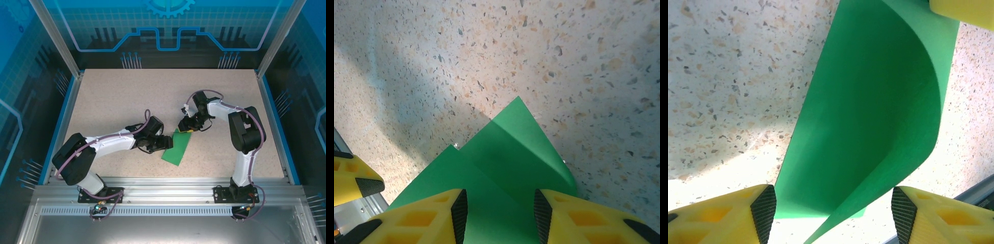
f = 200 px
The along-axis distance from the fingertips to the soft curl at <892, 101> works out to 6.9 cm.
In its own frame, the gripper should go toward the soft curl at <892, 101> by 4.2 cm to the right and 2.0 cm up.
